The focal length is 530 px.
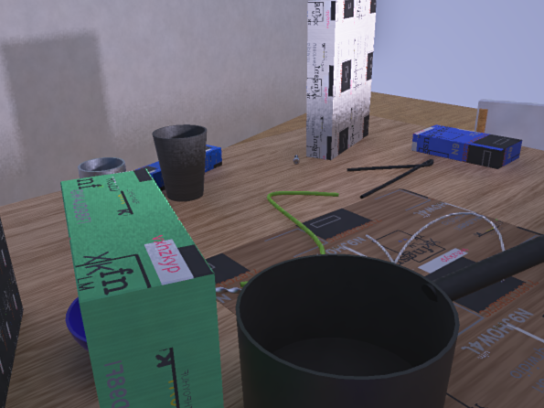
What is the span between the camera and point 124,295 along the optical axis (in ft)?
0.72

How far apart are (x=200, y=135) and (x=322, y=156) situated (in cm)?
31.0

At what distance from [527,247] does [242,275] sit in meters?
0.32

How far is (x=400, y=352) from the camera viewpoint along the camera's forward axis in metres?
0.49

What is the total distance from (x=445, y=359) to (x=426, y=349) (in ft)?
0.32

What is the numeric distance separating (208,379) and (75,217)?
11.8cm

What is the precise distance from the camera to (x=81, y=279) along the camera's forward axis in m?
0.23

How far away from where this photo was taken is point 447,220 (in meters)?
0.78

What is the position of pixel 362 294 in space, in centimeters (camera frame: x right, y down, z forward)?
(8.5, 8.5, 50.1)

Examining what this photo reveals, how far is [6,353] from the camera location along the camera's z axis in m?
0.48

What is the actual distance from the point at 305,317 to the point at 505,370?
184 millimetres

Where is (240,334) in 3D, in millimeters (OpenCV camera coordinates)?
(-24, 99, 396)

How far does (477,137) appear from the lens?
104.6 cm

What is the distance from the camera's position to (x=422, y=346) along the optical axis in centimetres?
46.7

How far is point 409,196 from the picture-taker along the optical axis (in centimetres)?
87.2

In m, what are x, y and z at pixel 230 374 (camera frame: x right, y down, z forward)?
(-0.038, 0.157, 0.481)

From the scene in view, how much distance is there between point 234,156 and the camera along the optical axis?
108.8cm
